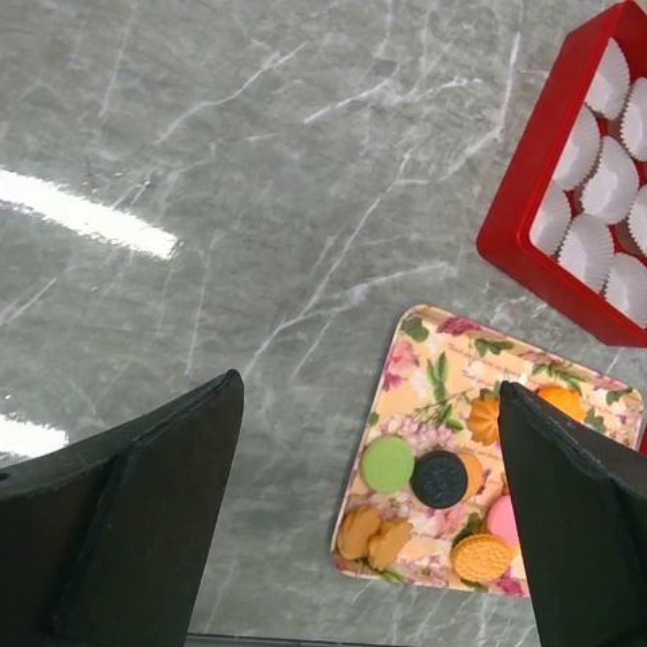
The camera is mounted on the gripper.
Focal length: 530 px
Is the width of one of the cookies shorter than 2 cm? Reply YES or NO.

NO

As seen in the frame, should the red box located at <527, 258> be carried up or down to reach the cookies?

down

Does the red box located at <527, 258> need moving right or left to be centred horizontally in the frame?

left

